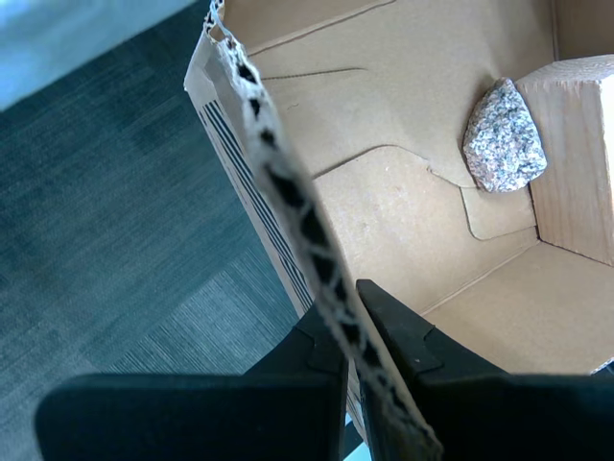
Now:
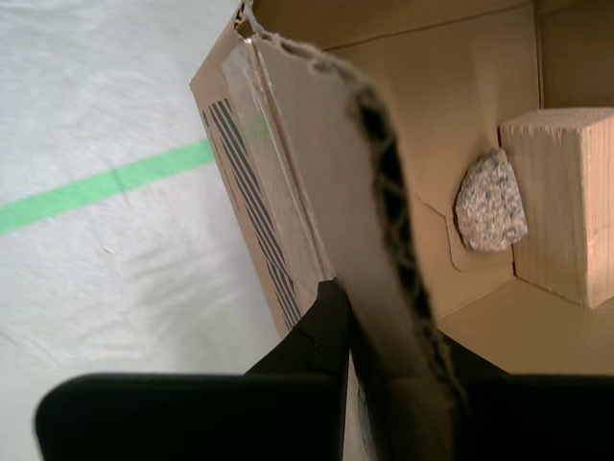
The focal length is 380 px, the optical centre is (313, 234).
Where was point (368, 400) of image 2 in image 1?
on the gripper
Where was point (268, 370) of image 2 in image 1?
on the gripper
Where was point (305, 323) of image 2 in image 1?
on the gripper
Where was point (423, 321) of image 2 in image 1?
on the gripper
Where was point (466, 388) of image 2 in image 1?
on the gripper
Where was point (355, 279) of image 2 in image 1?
moved
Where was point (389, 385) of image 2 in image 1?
on the gripper
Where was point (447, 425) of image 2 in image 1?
on the gripper
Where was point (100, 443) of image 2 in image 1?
on the gripper
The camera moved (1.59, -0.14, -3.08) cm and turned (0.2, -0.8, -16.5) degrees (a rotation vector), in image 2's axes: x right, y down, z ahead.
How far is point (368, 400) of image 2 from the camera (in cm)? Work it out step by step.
Match in image 1: it moves with the camera, so can't triangulate
Estimated depth ≈ 8.5 cm
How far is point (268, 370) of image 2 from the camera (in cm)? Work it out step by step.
Match in image 1: it moves with the camera, so can't triangulate
Estimated depth ≈ 5.7 cm
